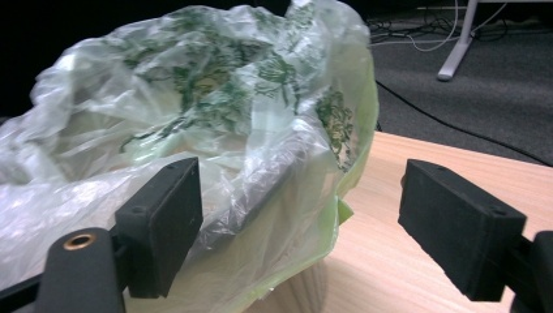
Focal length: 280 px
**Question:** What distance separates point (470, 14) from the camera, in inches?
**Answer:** Roughly 60.1 in.

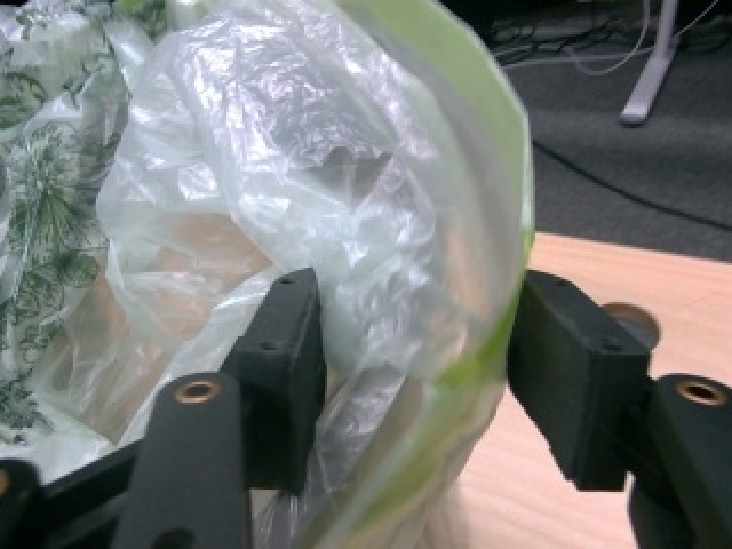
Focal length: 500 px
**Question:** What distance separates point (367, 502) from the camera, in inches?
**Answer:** Roughly 3.4 in.

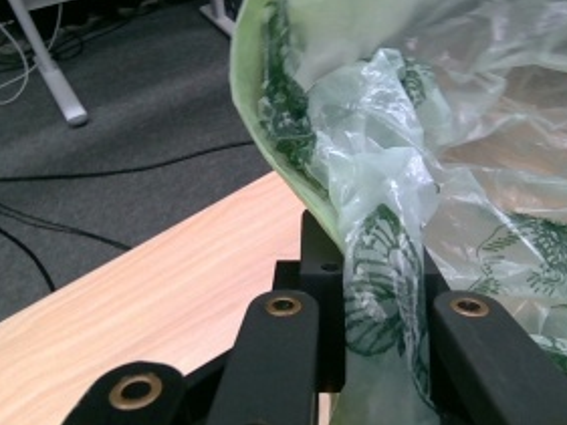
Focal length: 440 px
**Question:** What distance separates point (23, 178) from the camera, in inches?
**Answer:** Roughly 55.9 in.

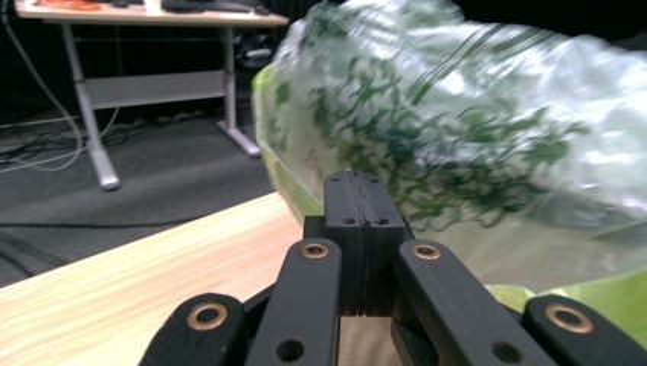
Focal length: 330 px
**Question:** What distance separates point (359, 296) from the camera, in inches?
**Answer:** Roughly 3.3 in.

